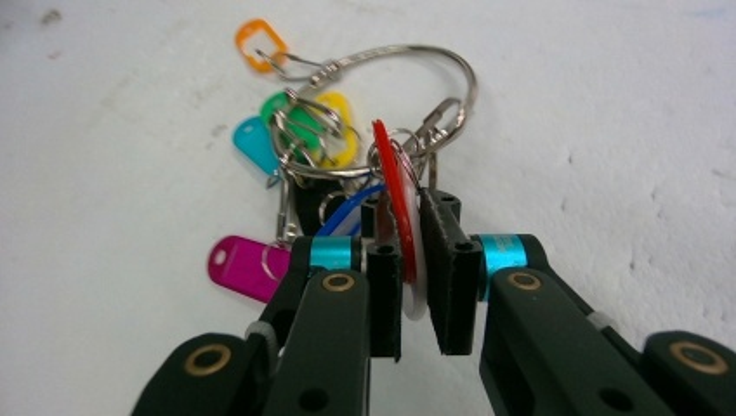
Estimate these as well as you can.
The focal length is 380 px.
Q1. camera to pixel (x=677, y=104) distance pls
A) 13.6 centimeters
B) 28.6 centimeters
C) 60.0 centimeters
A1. A)

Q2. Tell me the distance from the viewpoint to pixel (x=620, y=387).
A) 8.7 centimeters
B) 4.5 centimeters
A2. B)

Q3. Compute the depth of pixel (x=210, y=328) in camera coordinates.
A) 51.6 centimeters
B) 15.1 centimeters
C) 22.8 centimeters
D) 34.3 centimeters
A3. B)

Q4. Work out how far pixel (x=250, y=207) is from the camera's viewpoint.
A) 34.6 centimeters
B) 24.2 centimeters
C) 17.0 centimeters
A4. C)

